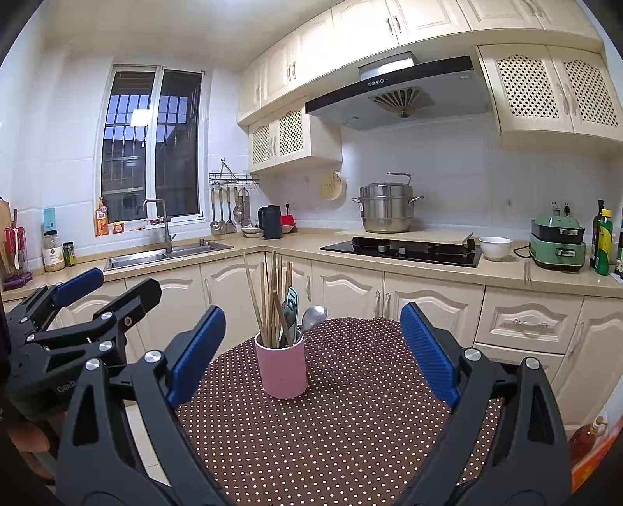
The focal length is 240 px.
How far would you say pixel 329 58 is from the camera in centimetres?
105.2

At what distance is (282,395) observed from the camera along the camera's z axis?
334 millimetres

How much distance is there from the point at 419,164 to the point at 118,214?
2.006 meters

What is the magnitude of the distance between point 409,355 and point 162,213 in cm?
165.4

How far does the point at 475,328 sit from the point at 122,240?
1.956 meters

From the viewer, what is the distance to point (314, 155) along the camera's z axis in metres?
1.428

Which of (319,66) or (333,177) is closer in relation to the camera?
(319,66)

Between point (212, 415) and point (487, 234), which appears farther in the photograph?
point (487, 234)

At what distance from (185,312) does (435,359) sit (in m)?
1.273

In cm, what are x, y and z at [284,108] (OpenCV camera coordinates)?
(-19.9, -93.5, 151.3)

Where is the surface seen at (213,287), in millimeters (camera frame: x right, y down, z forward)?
(-537, 256, 1205)

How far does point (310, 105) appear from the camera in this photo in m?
1.118

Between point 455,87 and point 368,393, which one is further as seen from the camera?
point 455,87

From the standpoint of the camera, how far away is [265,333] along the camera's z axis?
0.378m

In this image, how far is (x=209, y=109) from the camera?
1597 mm

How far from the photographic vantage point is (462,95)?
784 mm

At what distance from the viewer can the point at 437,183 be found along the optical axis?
1188 mm

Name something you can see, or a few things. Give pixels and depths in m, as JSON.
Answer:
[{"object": "chopsticks", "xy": [273, 300], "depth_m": 0.403}]
